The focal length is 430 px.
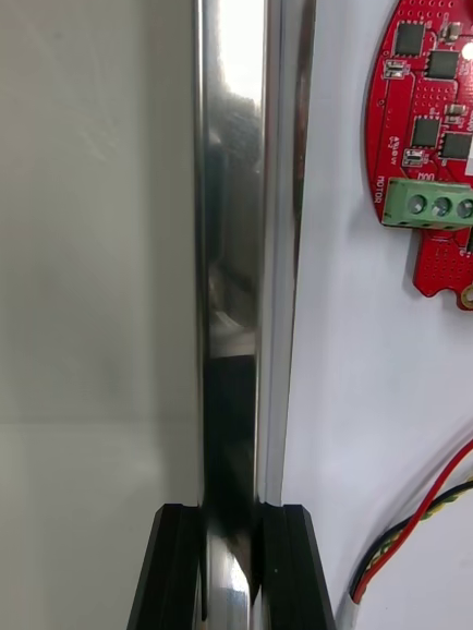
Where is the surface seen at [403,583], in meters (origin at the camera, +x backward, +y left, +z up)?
(-0.139, -0.054, -0.087)

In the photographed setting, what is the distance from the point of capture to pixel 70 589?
0.128 m

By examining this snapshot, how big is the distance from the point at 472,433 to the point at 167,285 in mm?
96

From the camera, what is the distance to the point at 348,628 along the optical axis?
0.143m

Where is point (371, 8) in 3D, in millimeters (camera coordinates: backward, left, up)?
(-87, -28, 63)

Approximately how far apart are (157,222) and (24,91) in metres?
0.037

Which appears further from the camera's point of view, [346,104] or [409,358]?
[409,358]

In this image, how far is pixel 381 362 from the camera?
11.2cm

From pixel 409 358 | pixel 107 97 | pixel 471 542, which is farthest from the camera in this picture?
pixel 471 542

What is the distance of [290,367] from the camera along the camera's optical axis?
0.354 feet

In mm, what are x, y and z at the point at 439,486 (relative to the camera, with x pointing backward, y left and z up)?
(-128, -61, -51)

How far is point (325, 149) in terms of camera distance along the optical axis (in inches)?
3.72

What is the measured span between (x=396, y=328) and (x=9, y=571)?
128 mm

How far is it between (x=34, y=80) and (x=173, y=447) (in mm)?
92

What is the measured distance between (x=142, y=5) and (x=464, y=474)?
0.146 m

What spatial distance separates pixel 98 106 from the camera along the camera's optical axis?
8.8 centimetres

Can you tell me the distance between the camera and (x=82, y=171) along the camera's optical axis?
9.2cm

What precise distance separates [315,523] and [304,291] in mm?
71

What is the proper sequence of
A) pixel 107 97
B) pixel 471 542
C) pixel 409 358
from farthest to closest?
pixel 471 542 → pixel 409 358 → pixel 107 97

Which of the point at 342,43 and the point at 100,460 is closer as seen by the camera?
the point at 342,43

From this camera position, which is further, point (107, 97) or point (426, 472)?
point (426, 472)

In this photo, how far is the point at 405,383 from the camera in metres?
0.115

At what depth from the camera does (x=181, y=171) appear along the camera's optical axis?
94 mm
